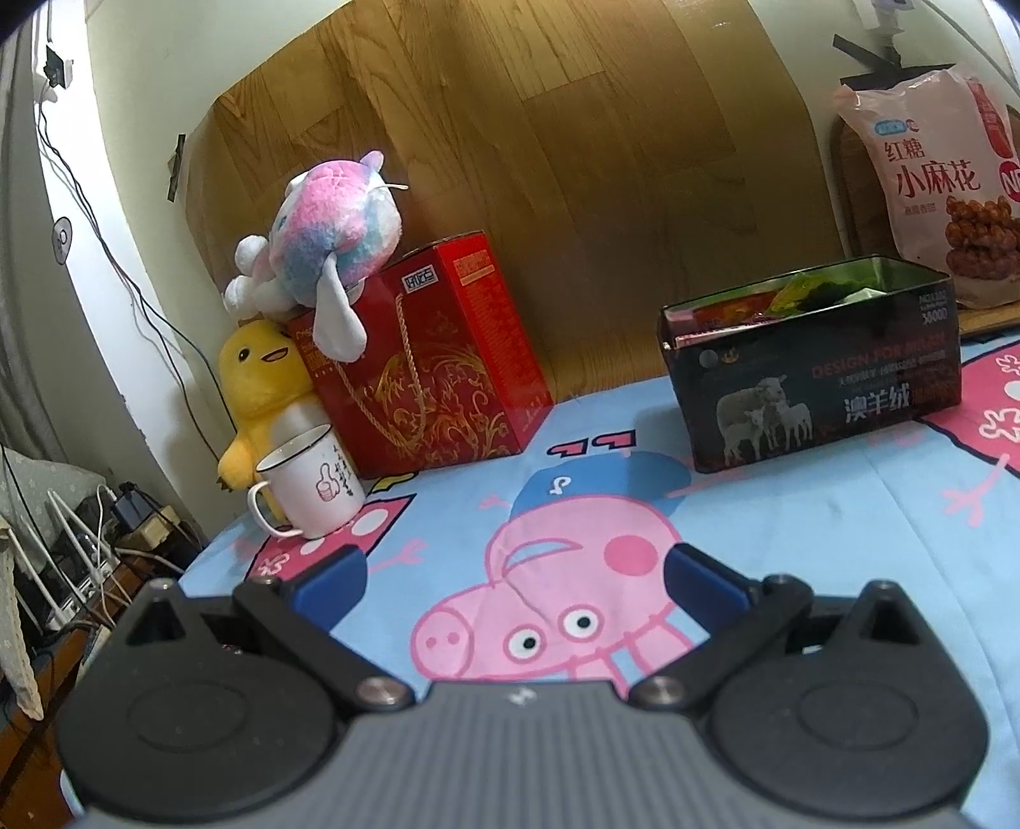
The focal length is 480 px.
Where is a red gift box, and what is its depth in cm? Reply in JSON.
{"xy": [447, 384], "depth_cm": 41.3}
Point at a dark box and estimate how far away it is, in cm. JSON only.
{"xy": [781, 387], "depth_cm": 24.2}
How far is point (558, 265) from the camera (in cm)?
45.9
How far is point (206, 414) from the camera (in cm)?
64.5
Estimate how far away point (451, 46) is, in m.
0.363
